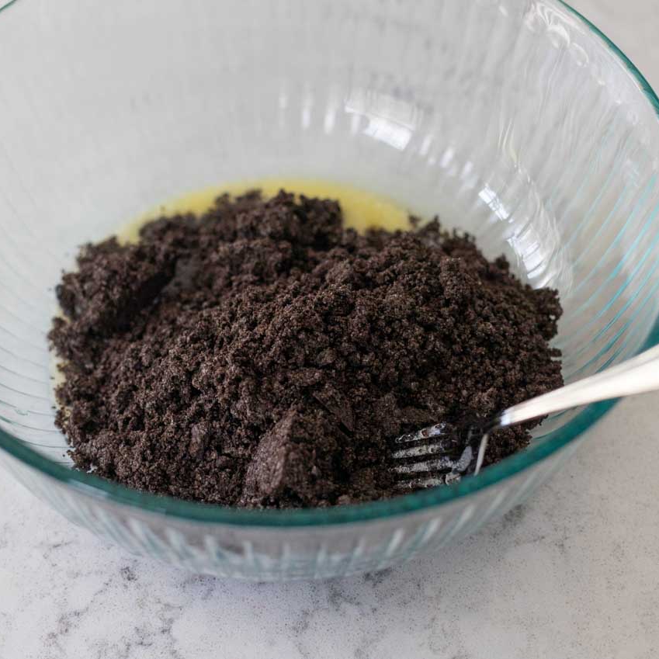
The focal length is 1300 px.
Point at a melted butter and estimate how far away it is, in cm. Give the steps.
Pixel: (346, 195)
Opposite edges: (117, 234), (397, 203)
Span in pixels = √((397 − 117)² + (234 − 203)²) = 282 px
Real span ≈ 10.6 cm
Depth = focal length × real span / span in pixels = 1300 × 10.6 / 282 = 48.9 cm
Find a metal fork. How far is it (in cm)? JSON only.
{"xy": [619, 381], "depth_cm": 33.8}
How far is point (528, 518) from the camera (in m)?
0.41
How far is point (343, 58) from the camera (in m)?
0.51
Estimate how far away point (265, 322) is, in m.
0.40
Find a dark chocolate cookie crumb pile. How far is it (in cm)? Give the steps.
Pixel: (288, 352)
Opposite edges: (64, 370), (552, 330)
Span in pixels = √((552 − 64)² + (370 − 330)²) = 490 px
Real span ≈ 14.9 cm
Depth = focal length × real span / span in pixels = 1300 × 14.9 / 490 = 39.5 cm
